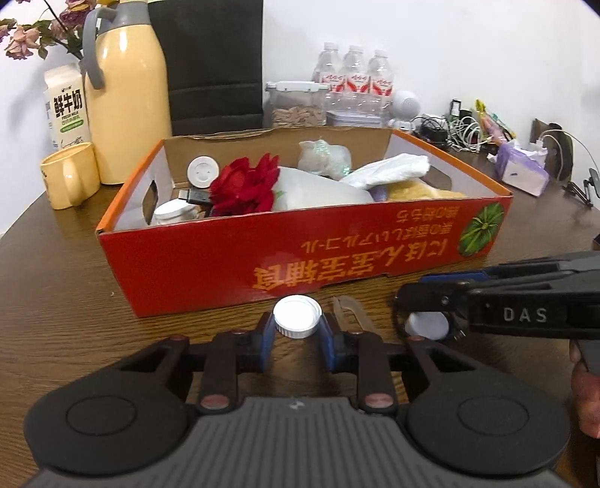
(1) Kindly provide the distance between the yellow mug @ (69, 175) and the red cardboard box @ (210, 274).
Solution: It comes to 11.3 inches.
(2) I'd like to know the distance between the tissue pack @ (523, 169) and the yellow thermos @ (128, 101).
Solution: My estimate is 27.6 inches.
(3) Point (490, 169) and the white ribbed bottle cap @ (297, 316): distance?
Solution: About 24.1 inches apart.
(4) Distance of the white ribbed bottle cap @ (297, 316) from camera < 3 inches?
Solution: nope
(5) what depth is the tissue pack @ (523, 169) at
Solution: Close to 16.0 inches.
